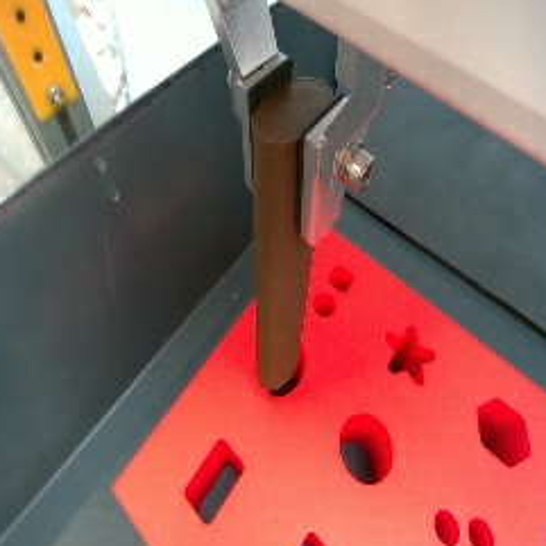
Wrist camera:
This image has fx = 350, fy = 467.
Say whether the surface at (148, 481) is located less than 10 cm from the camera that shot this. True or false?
false
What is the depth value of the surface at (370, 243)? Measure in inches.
about 15.1 in
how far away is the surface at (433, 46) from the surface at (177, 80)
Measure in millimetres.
about 242 mm
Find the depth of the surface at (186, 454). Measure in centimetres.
about 23.6 cm
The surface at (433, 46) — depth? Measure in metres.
about 0.068 m
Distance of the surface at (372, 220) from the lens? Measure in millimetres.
about 397 mm
